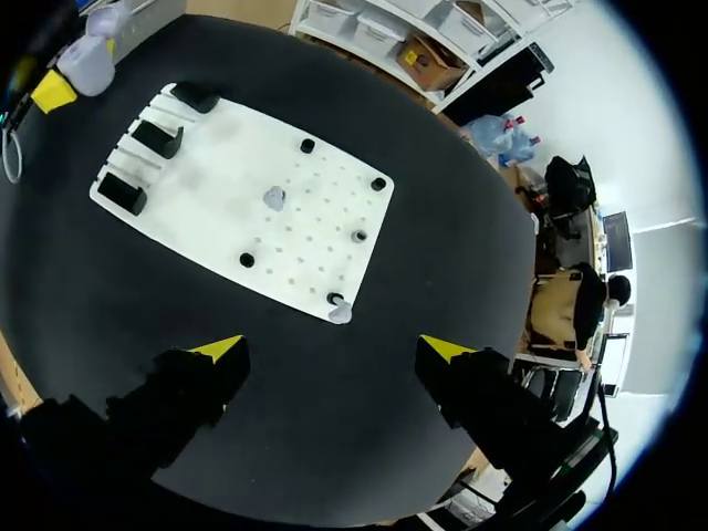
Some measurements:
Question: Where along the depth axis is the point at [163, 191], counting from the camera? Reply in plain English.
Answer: Looks like 15.8 centimeters.

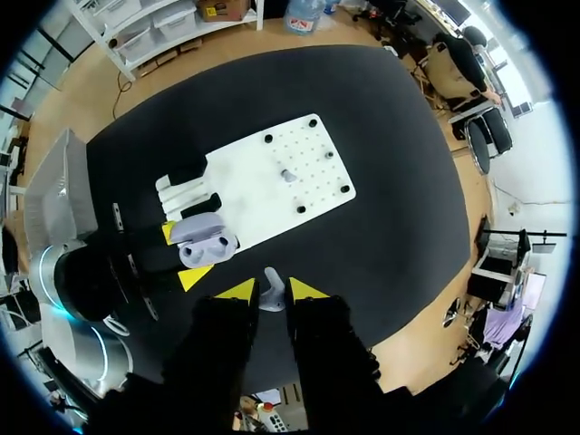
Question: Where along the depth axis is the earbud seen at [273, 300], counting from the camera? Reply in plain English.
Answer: Looks like 10.3 centimeters.

